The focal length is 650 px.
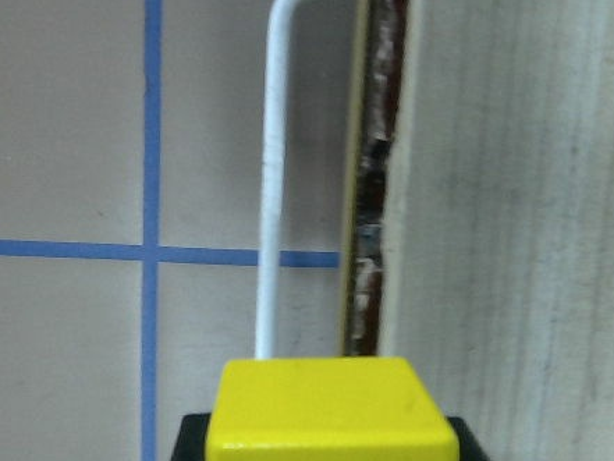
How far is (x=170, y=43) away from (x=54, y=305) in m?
0.180

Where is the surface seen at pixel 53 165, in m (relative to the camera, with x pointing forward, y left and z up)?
(0.391, 0.155, 0.040)

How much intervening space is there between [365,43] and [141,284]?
25.4 cm

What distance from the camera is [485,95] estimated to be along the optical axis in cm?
26.9

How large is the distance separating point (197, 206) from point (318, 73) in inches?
4.27

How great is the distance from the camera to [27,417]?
16.68 inches

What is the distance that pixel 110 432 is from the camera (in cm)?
42.8

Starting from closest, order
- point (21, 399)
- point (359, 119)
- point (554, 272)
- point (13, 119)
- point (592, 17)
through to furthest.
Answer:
point (359, 119) → point (592, 17) → point (554, 272) → point (13, 119) → point (21, 399)

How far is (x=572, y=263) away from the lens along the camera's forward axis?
28.4cm

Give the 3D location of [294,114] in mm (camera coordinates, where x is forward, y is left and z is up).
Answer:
(389, 8, 69)

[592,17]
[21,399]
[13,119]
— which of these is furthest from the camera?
[21,399]

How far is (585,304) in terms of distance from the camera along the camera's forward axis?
28.7 cm

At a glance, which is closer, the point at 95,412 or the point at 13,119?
the point at 13,119

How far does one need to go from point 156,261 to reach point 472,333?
0.205 meters

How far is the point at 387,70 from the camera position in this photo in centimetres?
20.1

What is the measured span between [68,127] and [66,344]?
5.52 inches

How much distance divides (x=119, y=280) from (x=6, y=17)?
0.557 feet

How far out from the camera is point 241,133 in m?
0.391

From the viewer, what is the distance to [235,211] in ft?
1.312

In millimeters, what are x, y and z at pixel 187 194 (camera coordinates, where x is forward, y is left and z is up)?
(397, 74, 22)

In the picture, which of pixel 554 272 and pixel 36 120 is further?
pixel 36 120

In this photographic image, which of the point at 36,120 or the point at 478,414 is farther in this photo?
the point at 36,120

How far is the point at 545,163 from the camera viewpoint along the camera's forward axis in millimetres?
275
